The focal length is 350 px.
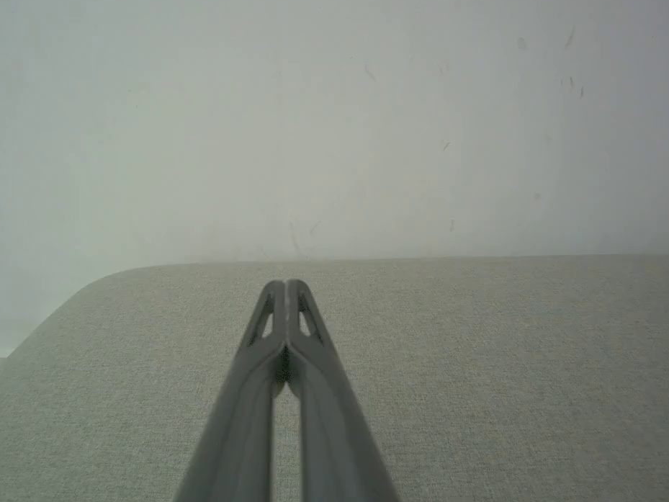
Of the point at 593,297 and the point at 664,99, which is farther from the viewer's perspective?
the point at 664,99

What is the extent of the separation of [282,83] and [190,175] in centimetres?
19.9

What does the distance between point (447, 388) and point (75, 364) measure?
0.335 m

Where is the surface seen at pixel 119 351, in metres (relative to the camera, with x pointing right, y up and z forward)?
(-0.212, -0.100, 0.330)

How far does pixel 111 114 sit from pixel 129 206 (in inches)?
5.80

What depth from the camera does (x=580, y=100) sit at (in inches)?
19.93

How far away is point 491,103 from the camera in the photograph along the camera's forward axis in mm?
501

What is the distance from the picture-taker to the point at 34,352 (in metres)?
0.335

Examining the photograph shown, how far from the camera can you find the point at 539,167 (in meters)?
0.554

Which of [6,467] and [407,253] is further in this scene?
[407,253]

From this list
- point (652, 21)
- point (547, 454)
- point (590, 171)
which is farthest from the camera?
point (590, 171)

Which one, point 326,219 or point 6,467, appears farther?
point 326,219

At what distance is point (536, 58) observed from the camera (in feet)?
1.558

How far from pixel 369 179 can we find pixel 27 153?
536 mm

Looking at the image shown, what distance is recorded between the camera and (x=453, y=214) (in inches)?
23.25

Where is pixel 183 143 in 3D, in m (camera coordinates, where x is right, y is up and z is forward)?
(-0.225, 0.161, 0.504)

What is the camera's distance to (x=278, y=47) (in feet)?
1.470

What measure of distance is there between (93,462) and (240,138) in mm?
419

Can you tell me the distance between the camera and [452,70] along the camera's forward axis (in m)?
0.475

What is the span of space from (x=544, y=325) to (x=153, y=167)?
539 millimetres

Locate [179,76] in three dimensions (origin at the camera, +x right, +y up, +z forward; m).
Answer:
(-0.212, 0.240, 0.457)

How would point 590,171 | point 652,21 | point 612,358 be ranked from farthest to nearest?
point 590,171, point 652,21, point 612,358

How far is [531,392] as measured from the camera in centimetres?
26.4
